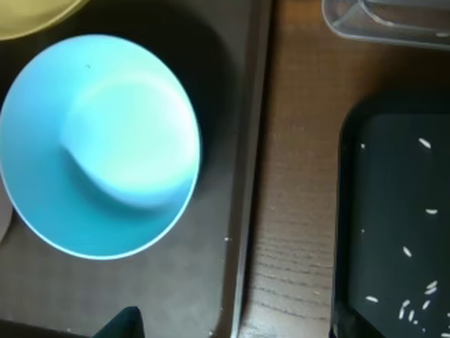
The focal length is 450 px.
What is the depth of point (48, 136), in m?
0.274
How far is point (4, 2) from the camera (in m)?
0.291
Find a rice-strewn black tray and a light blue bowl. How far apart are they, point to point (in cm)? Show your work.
Rice-strewn black tray: pixel (404, 178), depth ≈ 24.7 cm
Light blue bowl: pixel (100, 155), depth ≈ 28.5 cm
Gap in the image plane ≈ 18.1 cm
Depth gap = 28.5 − 24.7 = 3.8 cm
Straight-line distance = √(gap in the image plane² + depth gap²) = √(18.1² + 3.8²) = 18.5 cm
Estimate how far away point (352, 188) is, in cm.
25.3
